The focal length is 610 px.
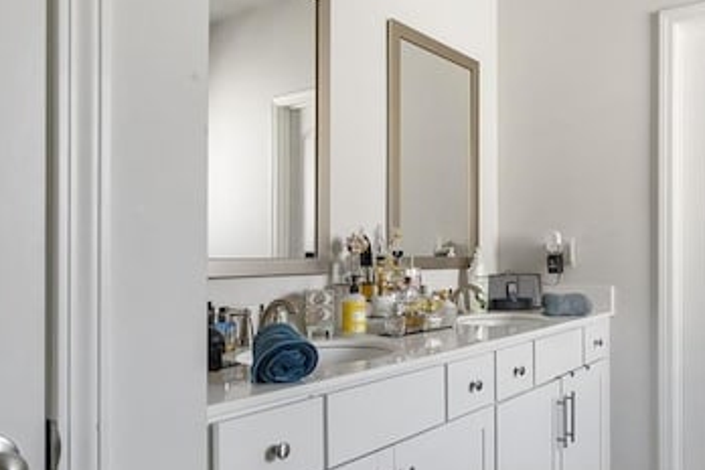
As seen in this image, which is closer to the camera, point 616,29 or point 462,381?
point 462,381

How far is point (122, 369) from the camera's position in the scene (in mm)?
791

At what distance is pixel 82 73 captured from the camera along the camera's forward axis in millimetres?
764

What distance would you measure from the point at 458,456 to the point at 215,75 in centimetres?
116

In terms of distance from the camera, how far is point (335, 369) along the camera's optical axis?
4.32 ft

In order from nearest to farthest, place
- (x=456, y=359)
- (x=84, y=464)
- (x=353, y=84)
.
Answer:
(x=84, y=464)
(x=456, y=359)
(x=353, y=84)

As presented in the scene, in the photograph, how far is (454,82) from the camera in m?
2.48

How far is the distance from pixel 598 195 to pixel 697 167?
391 mm

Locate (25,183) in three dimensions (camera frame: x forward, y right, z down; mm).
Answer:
(727, -351, -57)

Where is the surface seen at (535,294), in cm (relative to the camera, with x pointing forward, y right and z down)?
(241, 75, 24)

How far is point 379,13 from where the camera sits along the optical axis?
2142mm

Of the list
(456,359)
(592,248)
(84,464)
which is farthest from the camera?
(592,248)

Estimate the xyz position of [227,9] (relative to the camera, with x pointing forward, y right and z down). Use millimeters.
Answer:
(1690, -320, -602)

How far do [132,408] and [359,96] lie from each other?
1460 millimetres

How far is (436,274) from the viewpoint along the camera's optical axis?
7.81ft

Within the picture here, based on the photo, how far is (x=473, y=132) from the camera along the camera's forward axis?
258 cm

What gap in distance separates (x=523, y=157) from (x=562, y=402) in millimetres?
1130

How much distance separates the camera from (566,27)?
2.52 meters

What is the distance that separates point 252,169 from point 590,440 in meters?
1.53

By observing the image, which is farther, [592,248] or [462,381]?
[592,248]

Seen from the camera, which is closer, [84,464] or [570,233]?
[84,464]

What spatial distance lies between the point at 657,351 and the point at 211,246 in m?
1.71

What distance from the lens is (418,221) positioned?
2.27m
